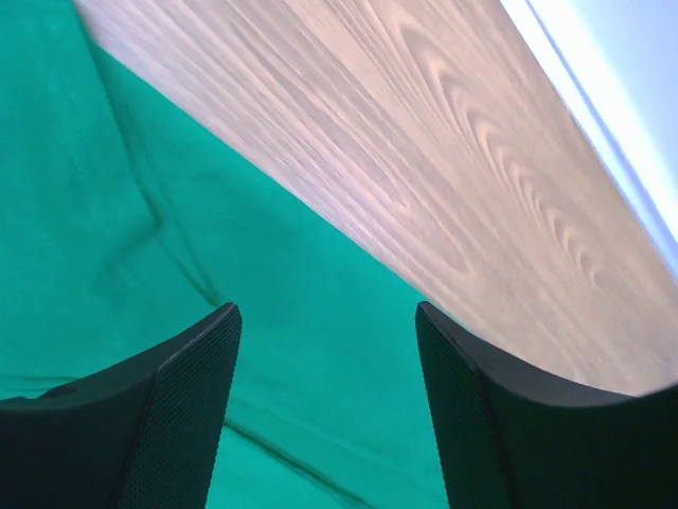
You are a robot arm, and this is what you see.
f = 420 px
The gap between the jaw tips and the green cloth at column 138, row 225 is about 11.4 cm.
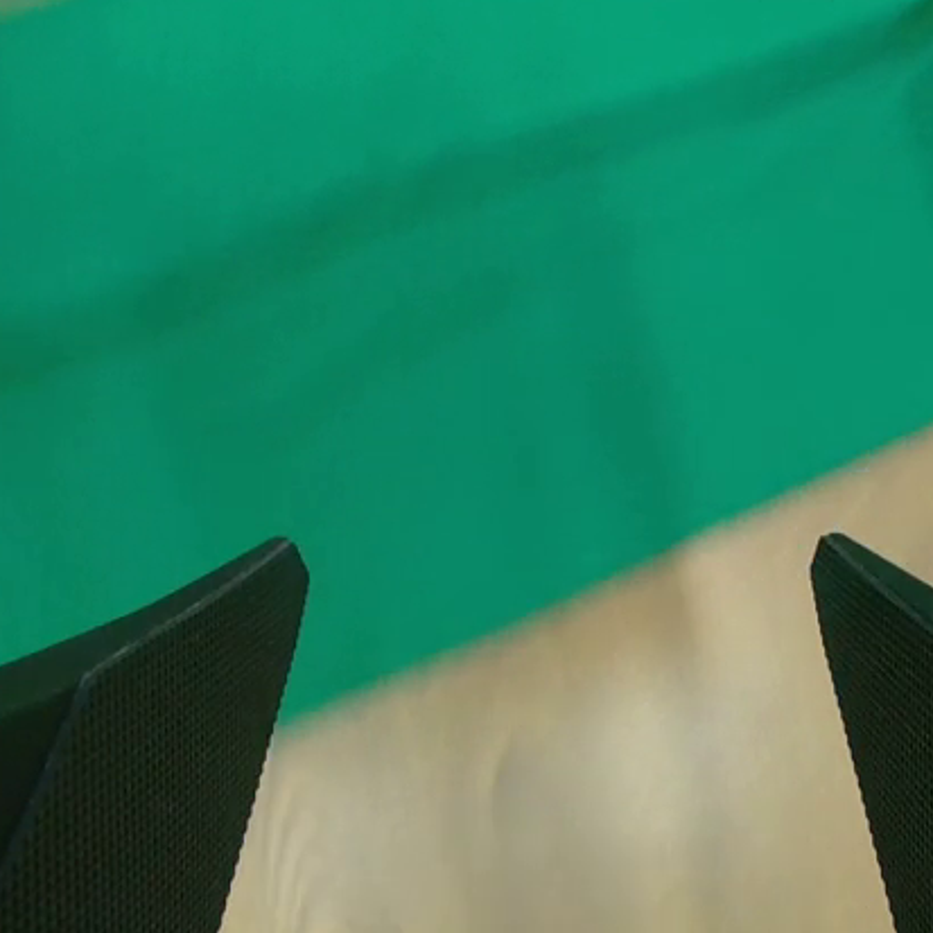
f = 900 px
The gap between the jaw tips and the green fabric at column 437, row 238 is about 16.3 cm.
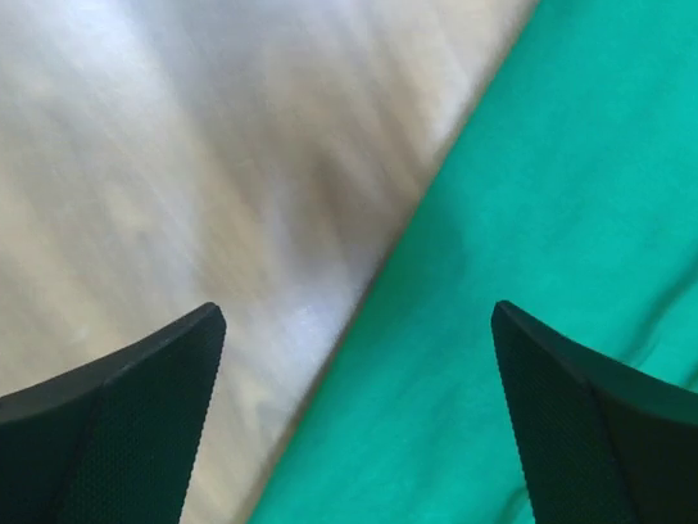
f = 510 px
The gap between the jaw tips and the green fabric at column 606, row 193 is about 9.3 cm.
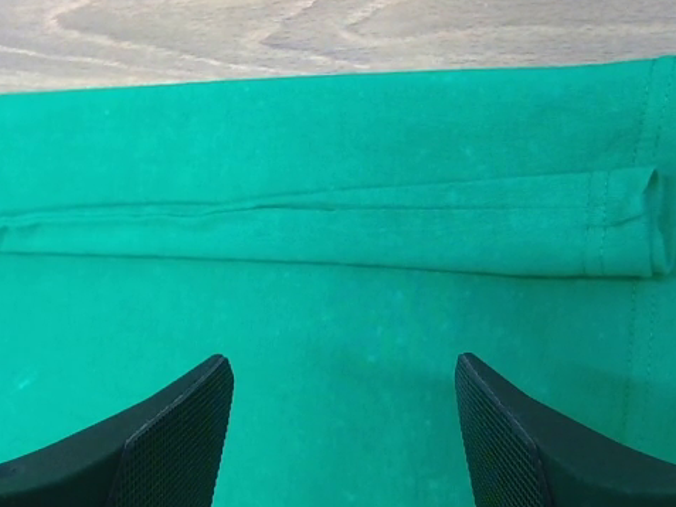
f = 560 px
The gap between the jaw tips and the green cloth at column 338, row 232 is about 9.0 cm.
